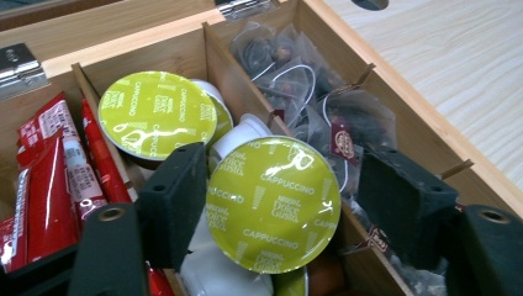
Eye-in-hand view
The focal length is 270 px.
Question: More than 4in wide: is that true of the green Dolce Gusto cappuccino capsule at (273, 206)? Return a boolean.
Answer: false

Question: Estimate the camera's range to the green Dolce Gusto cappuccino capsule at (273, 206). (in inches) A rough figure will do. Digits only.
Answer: 4

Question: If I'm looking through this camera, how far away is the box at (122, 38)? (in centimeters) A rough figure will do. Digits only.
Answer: 14

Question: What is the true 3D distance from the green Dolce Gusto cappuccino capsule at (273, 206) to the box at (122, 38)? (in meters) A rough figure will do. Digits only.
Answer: 0.12

